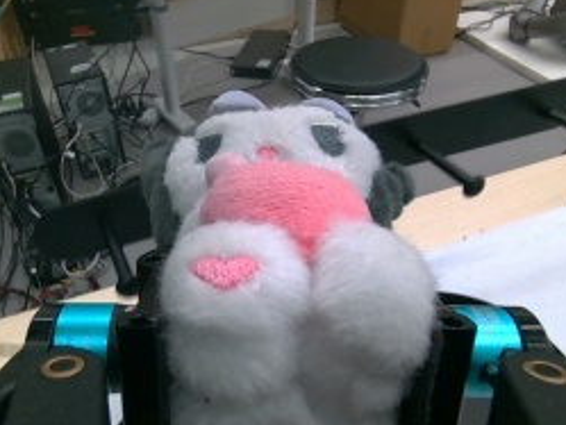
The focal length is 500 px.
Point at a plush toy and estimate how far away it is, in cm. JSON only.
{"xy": [296, 294], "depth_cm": 6.9}
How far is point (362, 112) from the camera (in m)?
1.104
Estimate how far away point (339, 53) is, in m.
1.175
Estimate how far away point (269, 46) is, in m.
2.280
